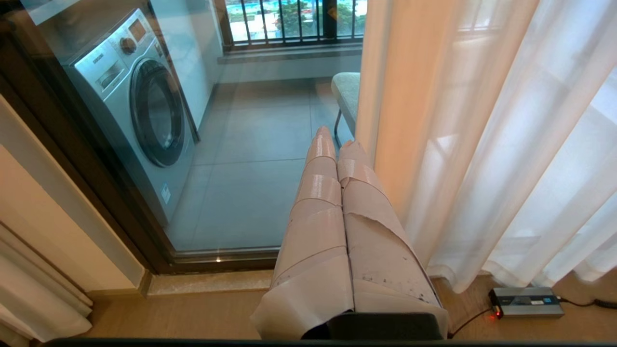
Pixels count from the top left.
the spot at (x=453, y=278) camera distance (cm): 122.3
more distant: the spot at (x=550, y=130) or the spot at (x=9, y=190): spot at (x=9, y=190)
the padded stool near (x=346, y=92) or the spot at (x=504, y=310) in front: padded stool near (x=346, y=92)
camera-to-spot at (x=61, y=78) distance (cm): 73.1
